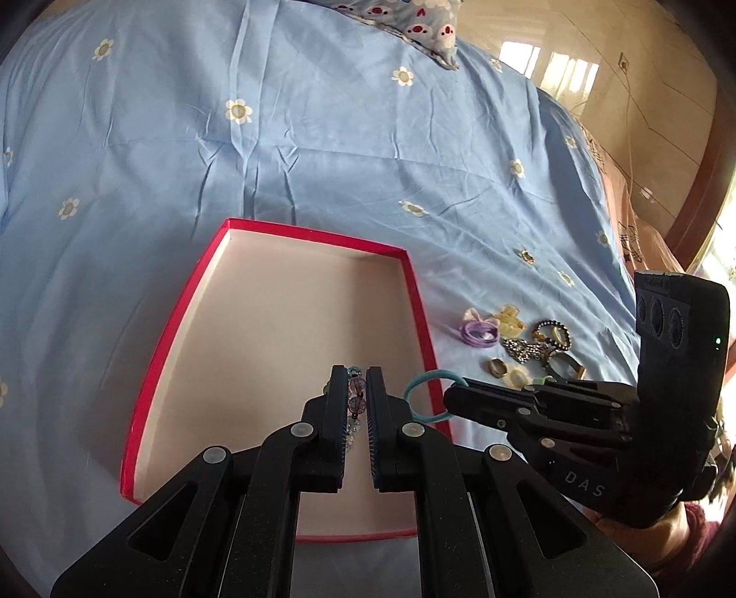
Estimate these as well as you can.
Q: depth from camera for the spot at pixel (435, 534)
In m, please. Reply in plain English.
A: The z-distance from the camera to the spot at pixel (435, 534) is 0.043 m.
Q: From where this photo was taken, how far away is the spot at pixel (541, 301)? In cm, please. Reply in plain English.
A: The camera is separated from the spot at pixel (541, 301) by 35.5 cm.
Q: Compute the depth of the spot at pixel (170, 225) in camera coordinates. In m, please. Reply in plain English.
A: The distance from the camera to the spot at pixel (170, 225) is 0.302 m.
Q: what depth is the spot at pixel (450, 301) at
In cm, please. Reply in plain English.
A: Seen from the camera, the spot at pixel (450, 301) lies at a depth of 32.7 cm.
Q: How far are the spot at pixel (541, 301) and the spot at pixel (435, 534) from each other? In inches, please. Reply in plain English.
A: The straight-line distance between the spot at pixel (541, 301) and the spot at pixel (435, 534) is 15.5 in.
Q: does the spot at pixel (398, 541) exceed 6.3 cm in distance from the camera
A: Yes.
